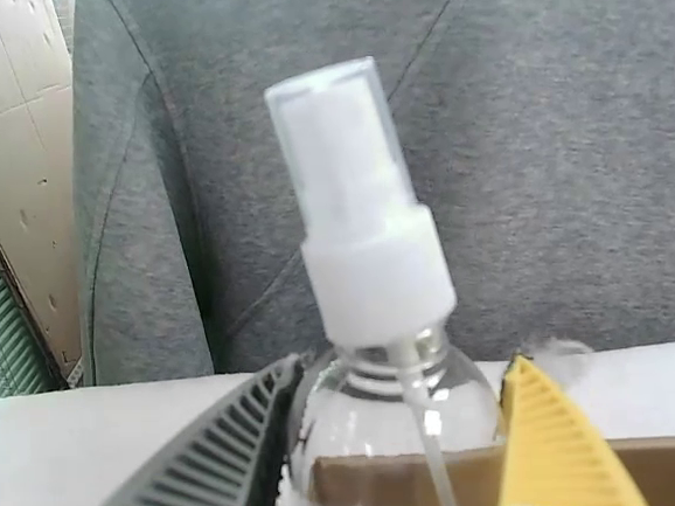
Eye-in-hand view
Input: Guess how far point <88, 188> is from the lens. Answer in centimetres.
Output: Around 29.3 centimetres
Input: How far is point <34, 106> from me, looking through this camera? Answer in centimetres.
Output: Around 99.7 centimetres
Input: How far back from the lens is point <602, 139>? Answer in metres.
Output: Around 0.273 metres
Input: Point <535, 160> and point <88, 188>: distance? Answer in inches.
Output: Around 9.5 inches
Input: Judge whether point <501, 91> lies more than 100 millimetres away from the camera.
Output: Yes
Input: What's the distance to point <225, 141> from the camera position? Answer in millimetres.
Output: Around 290 millimetres
